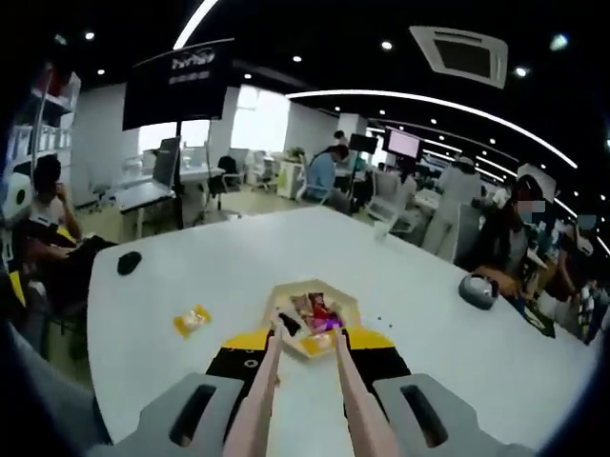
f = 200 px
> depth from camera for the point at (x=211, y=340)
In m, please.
0.301 m
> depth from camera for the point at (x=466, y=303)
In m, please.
0.491 m
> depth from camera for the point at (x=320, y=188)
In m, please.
2.318 m
